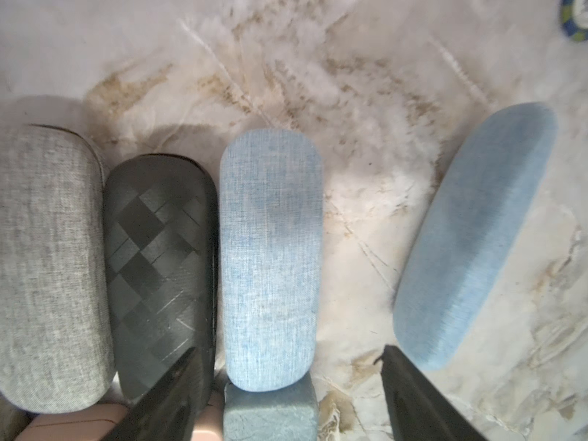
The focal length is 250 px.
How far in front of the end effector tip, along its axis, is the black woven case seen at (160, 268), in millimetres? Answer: 46 mm
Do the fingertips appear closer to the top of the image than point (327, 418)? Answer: Yes
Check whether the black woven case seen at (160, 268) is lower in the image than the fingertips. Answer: No
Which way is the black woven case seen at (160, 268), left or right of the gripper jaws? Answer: Left
